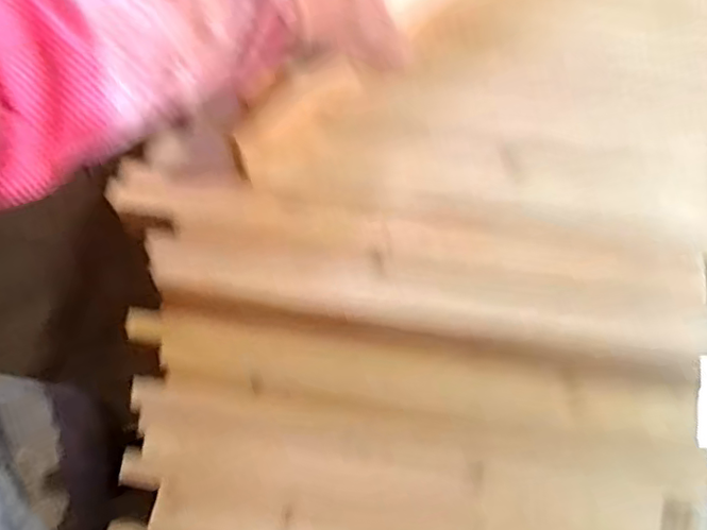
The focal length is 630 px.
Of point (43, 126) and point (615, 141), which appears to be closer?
point (43, 126)

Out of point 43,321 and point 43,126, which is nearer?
point 43,126

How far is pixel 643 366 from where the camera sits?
19.65 inches

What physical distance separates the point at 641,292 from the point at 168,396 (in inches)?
15.40

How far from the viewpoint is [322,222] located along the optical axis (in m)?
0.501

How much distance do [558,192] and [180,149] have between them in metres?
0.316

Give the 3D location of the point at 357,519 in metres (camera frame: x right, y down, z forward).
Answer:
(0.003, 0.199, 0.489)

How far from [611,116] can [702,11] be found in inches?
6.22

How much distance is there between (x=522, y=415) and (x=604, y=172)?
0.219 metres

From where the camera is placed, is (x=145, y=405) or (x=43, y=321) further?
(x=43, y=321)

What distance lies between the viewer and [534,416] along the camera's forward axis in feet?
1.706

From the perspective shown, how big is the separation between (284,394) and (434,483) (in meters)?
0.141

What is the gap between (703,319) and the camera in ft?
1.651

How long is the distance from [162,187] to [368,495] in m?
0.294

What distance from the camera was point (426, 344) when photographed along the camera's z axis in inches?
21.26

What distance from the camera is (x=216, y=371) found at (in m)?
0.524

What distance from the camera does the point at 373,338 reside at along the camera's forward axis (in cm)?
54.5

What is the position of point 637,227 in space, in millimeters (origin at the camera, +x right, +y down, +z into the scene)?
(236, -31, 528)

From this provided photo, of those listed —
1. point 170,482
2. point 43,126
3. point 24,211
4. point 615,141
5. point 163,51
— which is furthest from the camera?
point 24,211

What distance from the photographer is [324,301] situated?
1.593ft

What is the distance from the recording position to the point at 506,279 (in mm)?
502

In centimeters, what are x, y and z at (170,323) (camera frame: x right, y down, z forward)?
(-15.3, 4.9, 52.4)

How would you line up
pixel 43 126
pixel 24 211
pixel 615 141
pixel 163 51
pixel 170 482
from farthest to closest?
pixel 24 211
pixel 615 141
pixel 170 482
pixel 163 51
pixel 43 126
